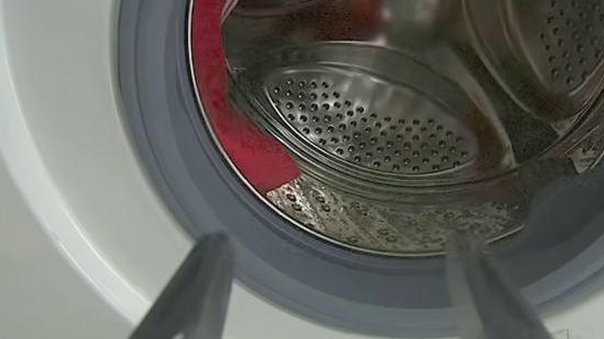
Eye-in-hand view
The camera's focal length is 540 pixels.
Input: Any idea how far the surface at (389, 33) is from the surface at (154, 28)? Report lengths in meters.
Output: Around 0.415 meters.
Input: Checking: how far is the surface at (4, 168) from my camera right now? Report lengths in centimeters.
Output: Around 36.9 centimeters.
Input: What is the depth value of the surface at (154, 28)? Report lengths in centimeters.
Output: Around 33.1 centimeters.
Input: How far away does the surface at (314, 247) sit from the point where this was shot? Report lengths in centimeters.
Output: Around 43.4 centimeters.
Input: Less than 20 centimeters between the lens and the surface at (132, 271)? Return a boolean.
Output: False
